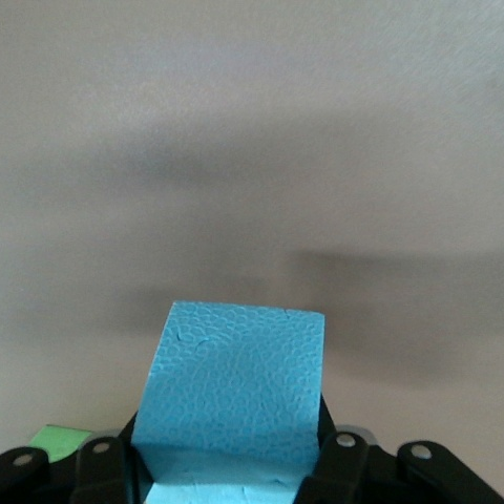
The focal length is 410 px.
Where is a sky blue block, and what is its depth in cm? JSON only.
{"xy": [226, 425], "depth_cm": 11.7}
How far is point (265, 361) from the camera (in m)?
0.134
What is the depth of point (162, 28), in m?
0.187
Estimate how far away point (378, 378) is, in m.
0.231
